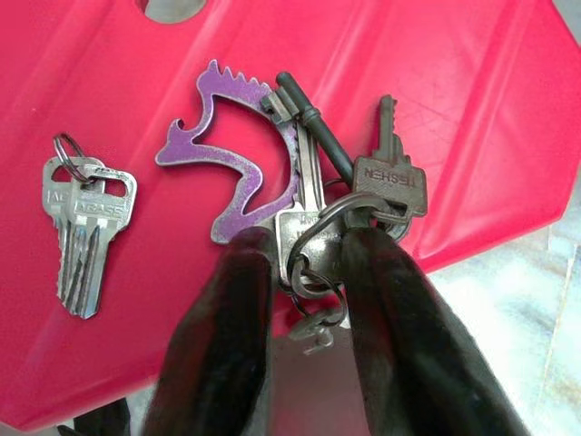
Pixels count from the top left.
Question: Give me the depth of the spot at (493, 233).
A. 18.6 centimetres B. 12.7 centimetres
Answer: B

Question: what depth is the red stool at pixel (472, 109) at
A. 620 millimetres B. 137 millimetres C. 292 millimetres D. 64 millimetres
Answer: B

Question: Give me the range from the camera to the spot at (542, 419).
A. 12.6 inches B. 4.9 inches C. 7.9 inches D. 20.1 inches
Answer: D

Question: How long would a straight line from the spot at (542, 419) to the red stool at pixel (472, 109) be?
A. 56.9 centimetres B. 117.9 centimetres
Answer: A

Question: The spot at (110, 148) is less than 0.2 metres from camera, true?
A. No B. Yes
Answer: B

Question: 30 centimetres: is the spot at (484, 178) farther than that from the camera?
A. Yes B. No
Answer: B

